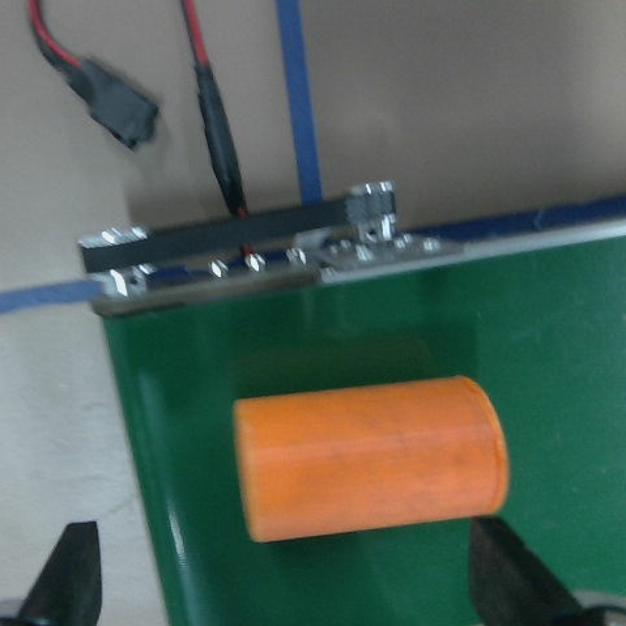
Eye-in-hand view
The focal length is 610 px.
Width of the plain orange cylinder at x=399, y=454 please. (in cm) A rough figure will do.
5

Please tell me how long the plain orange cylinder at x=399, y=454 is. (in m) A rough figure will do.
0.09

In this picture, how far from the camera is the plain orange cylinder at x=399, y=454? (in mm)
198

